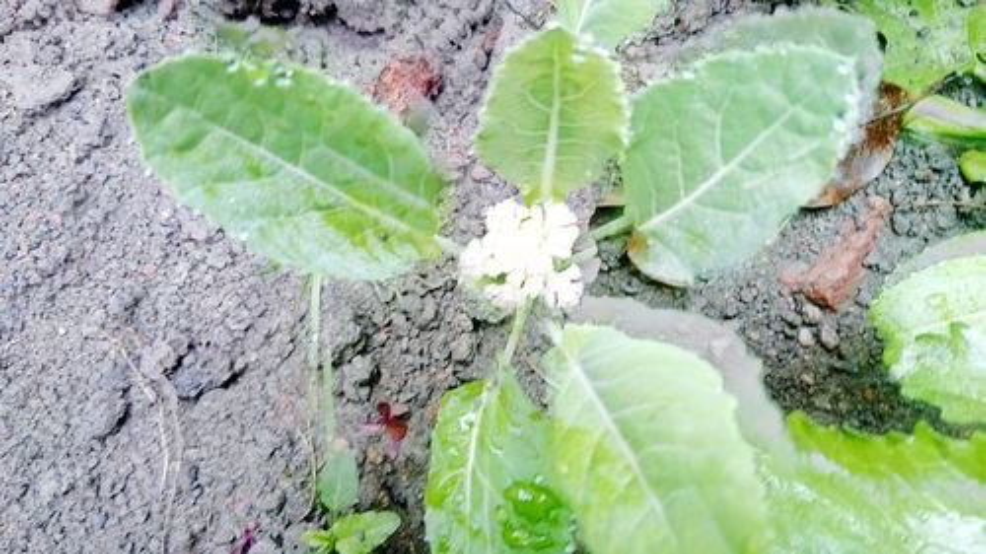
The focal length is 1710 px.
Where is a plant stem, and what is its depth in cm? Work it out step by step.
Pixel: (320, 365)
Endpoints: (312, 277), (326, 458)
Span in the image = sqrt((326 - 312)^2 + (458 - 277)^2) = 182 px
True span ≈ 5.6 cm
Depth = focal length * true span / span in the image = 1710 * 5.6 / 182 = 52.6 cm
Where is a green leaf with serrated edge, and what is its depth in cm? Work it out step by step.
Pixel: (288, 162)
Endpoints: (131, 87), (434, 241)
Span in the image = sqrt((434 - 131)^2 + (241 - 87)^2) = 340 px
True span ≈ 9.0 cm
Depth = focal length * true span / span in the image = 1710 * 9.0 / 340 = 45.3 cm
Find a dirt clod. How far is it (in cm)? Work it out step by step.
Pixel: (841, 259)
Endpoints: (807, 296), (890, 206)
Span in the image = sqrt((890 - 807)^2 + (296 - 206)^2) = 122 px
True span ≈ 3.9 cm
Depth = focal length * true span / span in the image = 1710 * 3.9 / 122 = 54.7 cm
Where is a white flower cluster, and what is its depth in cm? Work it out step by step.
Pixel: (525, 255)
Endpoints: (460, 259), (570, 253)
Span in the image = sqrt((570 - 460)^2 + (259 - 253)^2) = 110 px
True span ≈ 3.1 cm
Depth = focal length * true span / span in the image = 1710 * 3.1 / 110 = 48.2 cm
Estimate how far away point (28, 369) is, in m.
0.526
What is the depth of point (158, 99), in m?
0.429
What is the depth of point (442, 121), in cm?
56.4
